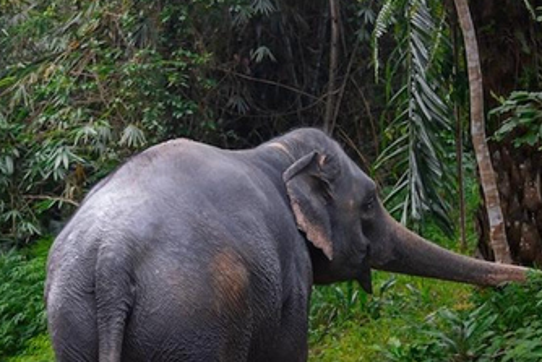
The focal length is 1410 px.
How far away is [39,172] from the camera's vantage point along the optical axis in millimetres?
13276

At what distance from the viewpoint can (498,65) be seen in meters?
8.68

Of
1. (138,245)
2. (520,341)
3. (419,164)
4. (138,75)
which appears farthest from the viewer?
(138,75)

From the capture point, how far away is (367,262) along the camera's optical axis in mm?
7717

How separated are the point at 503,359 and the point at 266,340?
1331mm

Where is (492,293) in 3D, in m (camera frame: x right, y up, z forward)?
(1.23, -0.62, 7.80)

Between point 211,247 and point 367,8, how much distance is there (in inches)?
308

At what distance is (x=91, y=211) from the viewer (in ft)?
19.6

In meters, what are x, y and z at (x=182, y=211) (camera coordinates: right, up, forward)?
(-0.38, -0.13, 5.99)

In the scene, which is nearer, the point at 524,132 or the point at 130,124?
the point at 524,132

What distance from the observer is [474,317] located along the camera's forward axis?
764 cm

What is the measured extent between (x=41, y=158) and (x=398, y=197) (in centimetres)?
375

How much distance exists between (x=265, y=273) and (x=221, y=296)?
0.49 m

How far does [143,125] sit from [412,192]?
12.6 ft

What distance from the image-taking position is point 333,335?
32.4 ft

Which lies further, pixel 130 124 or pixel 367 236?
pixel 130 124

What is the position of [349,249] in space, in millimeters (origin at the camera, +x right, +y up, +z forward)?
(421, -365, 7510)

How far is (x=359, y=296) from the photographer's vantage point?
9.69 metres

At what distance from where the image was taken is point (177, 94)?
13350mm

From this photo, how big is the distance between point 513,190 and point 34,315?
200 inches

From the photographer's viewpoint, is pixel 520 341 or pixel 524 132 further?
pixel 524 132

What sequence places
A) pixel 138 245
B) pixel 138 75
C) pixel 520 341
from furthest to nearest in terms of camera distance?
1. pixel 138 75
2. pixel 520 341
3. pixel 138 245

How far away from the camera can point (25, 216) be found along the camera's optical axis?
1332 cm
